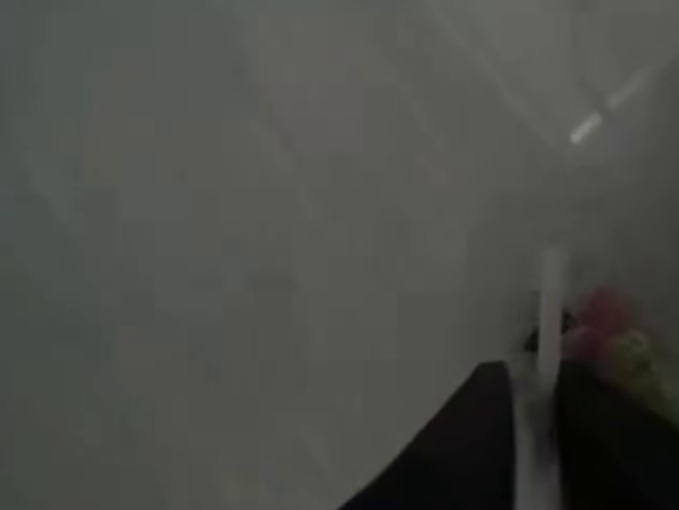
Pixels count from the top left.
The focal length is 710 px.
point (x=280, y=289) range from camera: 137 millimetres
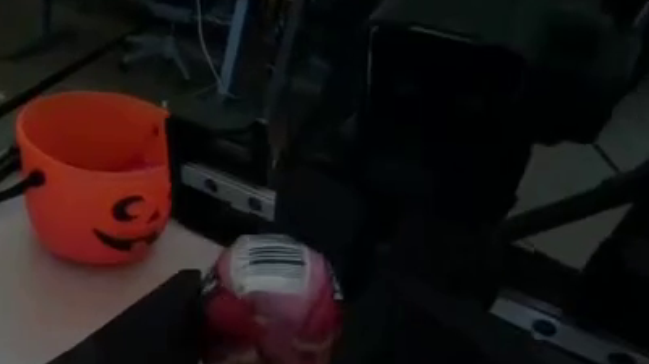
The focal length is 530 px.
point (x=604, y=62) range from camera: 151 millimetres
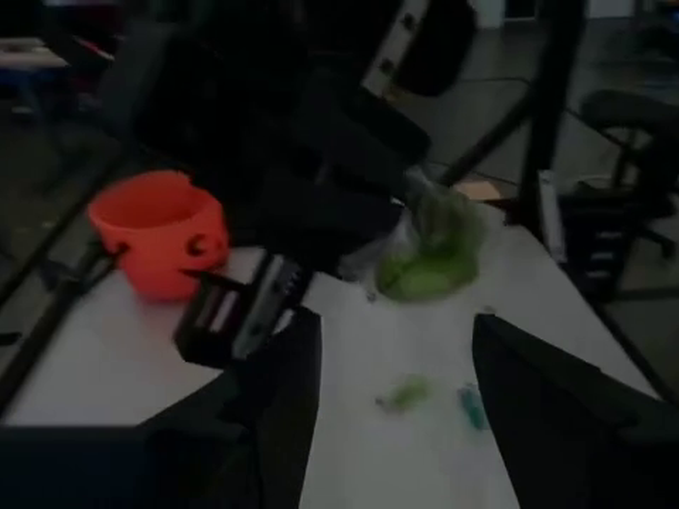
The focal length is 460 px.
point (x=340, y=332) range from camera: 592 millimetres
